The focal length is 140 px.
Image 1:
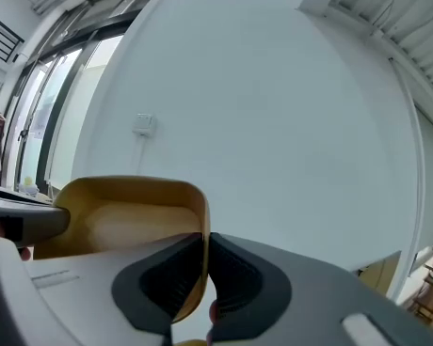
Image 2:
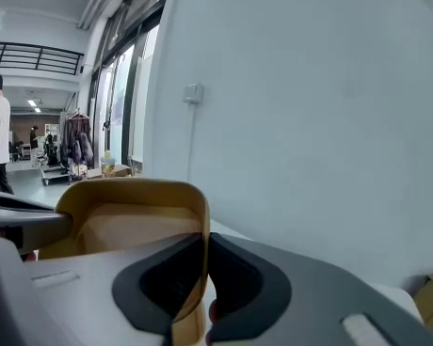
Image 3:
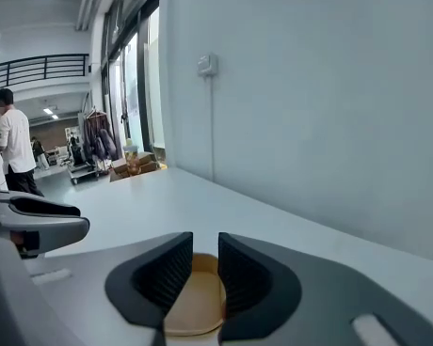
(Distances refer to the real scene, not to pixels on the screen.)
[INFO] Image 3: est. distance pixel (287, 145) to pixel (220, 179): 13.3 inches
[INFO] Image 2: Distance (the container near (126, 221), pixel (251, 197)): 17.1 inches
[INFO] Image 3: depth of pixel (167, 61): 24.8 inches
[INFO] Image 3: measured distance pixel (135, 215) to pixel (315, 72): 27.2 inches
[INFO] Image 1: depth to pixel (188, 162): 21.0 inches
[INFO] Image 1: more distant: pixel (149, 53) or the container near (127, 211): pixel (149, 53)
